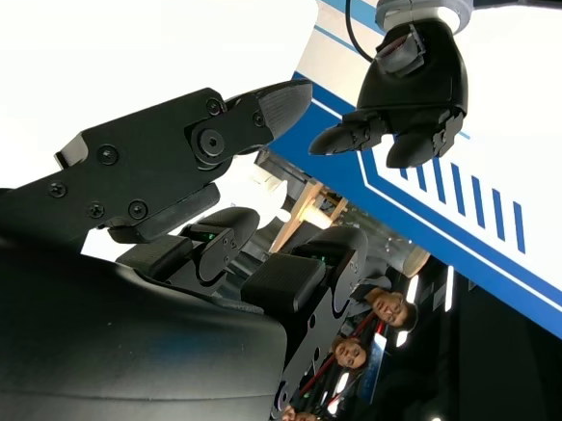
1. Estimate depth: the spot at pixel x=195, y=67. Report lengths in mm. Roughly is fine.
410 mm, roughly.
2. what is distance of the spot at pixel x=529, y=92 to the camera
Report lengths in mm. Roughly is fine.
About 873 mm.
3. How far back from the lens is the spot at pixel x=502, y=293 (mm)? Roughly is fine.
1120 mm or so.
4. At what distance from the camera does the spot at pixel x=273, y=63 appear (mm)? Roughly is fine.
The camera is 619 mm from the spot at pixel x=273, y=63.
